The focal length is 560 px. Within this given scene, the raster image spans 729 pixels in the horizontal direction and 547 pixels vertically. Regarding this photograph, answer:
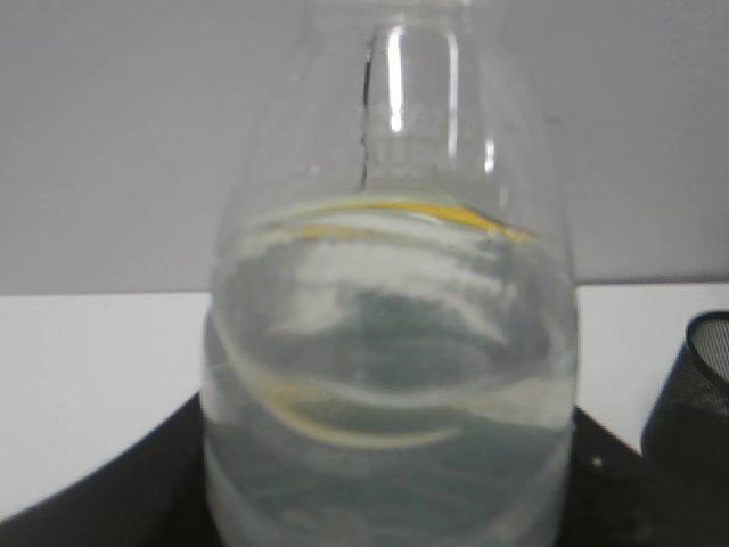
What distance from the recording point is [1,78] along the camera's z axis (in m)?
0.355

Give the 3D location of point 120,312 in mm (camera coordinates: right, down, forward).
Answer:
(-204, 48, 464)

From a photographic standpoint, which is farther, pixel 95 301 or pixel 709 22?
pixel 95 301

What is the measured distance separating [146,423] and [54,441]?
0.055 metres

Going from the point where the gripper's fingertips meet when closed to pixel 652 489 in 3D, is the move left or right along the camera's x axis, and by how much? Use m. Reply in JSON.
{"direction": "right", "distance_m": 0.035}

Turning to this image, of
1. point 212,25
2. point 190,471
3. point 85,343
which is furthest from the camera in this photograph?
point 85,343

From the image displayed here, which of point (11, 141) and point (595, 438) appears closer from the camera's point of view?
point (595, 438)

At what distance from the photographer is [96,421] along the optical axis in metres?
0.377

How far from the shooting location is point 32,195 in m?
0.401

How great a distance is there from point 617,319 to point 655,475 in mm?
463

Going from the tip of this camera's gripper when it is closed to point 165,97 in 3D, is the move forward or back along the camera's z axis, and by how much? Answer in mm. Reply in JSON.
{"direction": "forward", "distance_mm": 256}

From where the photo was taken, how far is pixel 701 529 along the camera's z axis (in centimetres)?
6.4

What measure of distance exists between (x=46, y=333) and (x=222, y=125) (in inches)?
8.46

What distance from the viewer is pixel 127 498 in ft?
0.233

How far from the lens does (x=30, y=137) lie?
37.7 centimetres

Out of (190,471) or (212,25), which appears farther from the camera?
(212,25)

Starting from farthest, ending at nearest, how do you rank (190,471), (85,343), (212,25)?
(85,343), (212,25), (190,471)

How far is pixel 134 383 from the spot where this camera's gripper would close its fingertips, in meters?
0.339

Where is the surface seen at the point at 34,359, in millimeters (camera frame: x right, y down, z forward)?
(-245, 77, 415)

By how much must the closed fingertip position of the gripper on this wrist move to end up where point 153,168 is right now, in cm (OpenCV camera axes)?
(-15.7, -9.5, 28.6)

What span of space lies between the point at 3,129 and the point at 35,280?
134mm

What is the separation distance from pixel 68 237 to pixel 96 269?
0.117ft

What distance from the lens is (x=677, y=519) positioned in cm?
6.6

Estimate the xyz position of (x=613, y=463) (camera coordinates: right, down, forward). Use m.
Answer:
(0.035, 0.030, 0.081)

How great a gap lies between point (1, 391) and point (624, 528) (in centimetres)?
43.3

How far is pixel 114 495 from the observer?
7.2 centimetres

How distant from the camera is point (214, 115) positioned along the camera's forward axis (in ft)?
1.278
